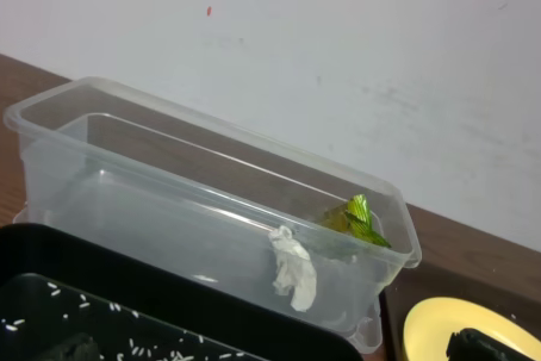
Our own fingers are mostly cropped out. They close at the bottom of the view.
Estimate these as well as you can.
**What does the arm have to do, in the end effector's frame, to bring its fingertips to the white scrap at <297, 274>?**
It's 1.9 centimetres to the right, 9.9 centimetres down and 17.6 centimetres forward.

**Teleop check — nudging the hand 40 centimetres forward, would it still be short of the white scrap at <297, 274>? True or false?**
false

